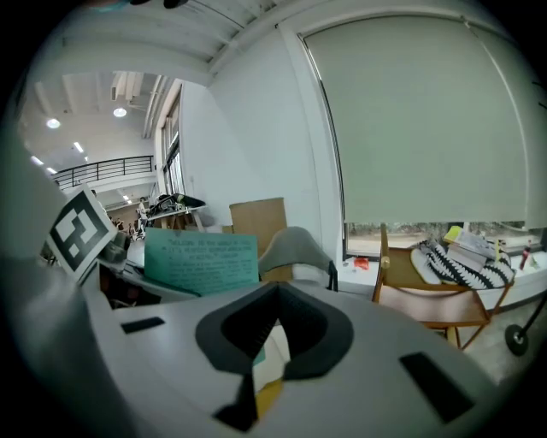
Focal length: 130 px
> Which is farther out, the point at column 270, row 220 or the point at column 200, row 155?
the point at column 200, row 155
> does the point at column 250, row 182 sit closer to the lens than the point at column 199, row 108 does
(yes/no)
yes
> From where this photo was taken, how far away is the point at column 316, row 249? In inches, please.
32.3 inches
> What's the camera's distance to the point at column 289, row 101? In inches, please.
29.0 inches
